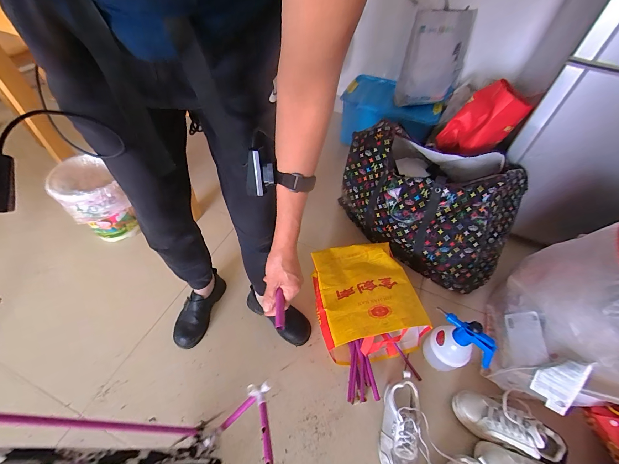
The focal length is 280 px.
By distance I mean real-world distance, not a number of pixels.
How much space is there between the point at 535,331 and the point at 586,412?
14.90 inches

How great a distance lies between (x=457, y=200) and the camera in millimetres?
943

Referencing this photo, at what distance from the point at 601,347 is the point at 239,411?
88.7cm

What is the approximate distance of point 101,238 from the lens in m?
1.173

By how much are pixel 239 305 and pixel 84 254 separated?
685 millimetres

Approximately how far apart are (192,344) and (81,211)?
0.629 m

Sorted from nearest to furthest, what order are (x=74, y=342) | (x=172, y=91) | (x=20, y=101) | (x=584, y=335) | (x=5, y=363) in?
(x=172, y=91) < (x=584, y=335) < (x=5, y=363) < (x=74, y=342) < (x=20, y=101)

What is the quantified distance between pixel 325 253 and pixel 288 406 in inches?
19.39

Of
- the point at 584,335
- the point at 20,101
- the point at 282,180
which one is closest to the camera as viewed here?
the point at 282,180

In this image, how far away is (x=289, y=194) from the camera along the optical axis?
0.411 m

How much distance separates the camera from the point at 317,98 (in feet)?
1.102

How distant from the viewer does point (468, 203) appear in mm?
986

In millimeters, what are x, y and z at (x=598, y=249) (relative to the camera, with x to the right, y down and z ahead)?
(773, 46, 750)

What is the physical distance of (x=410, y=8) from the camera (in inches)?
57.44

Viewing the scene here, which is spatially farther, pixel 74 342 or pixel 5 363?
pixel 74 342

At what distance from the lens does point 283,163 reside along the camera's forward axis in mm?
395

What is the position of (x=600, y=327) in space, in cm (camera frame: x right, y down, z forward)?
(70.5, 23.1, 68.1)

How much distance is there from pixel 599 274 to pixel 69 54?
1123mm

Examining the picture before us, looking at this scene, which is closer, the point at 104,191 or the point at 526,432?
the point at 526,432

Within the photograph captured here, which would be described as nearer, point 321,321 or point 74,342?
point 321,321

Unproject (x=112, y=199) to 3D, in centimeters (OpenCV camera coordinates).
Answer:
(-72.3, -11.9, 103.6)

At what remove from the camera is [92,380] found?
927 millimetres

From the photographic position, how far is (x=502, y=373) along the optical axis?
852 millimetres
